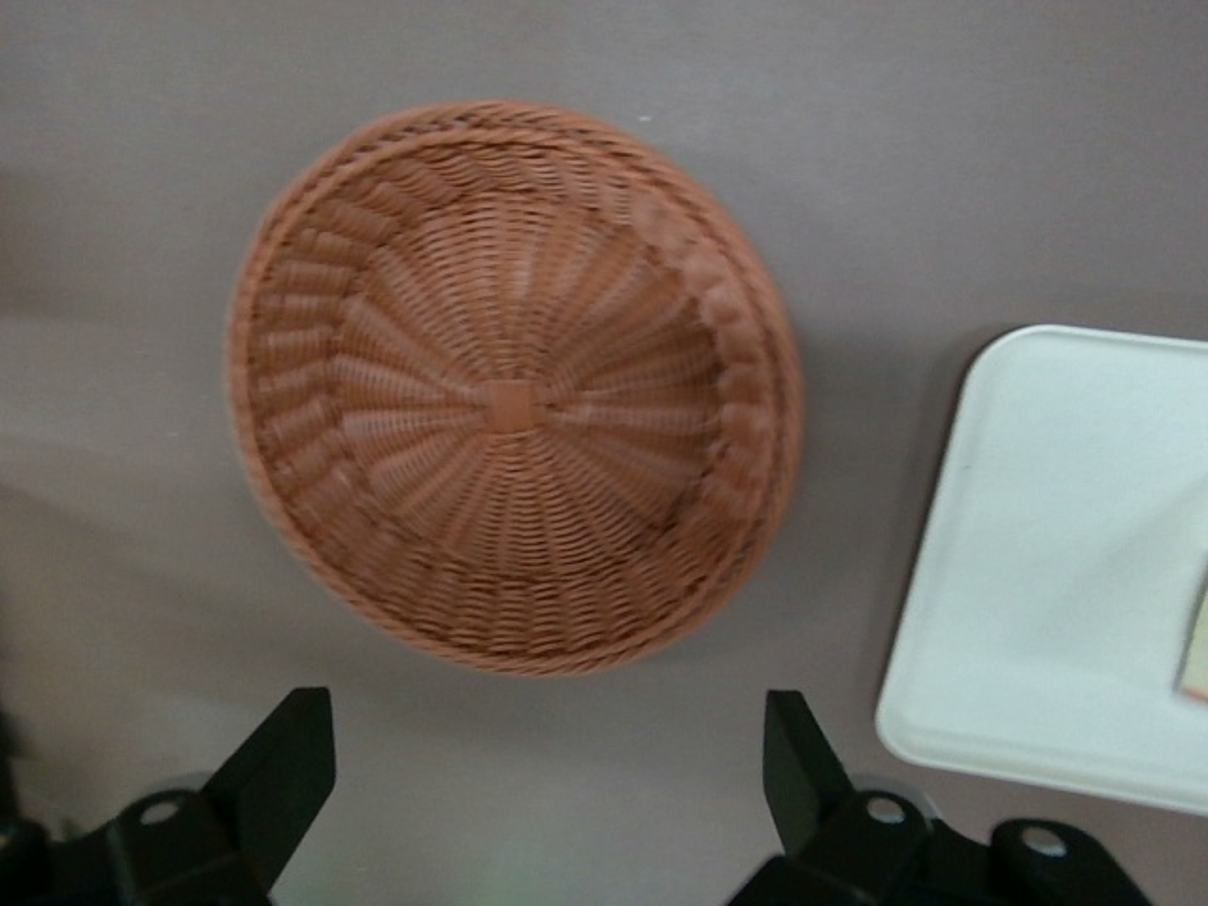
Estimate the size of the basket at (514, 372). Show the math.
Physical span ≈ 28.7 cm
Edges: (229, 387), (801, 387)
Apparent span = 801 - 229 = 572 px
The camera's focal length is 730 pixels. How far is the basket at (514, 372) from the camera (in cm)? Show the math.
Distance from the camera = focal length · physical span / apparent span = 730 · 28.7 / 572 = 36.6 cm
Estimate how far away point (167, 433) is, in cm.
46.0
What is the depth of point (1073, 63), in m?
0.32
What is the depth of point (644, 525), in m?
0.41
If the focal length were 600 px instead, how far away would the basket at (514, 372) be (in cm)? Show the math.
Distance from the camera = focal length · physical span / apparent span = 600 · 28.7 / 572 = 30.1 cm
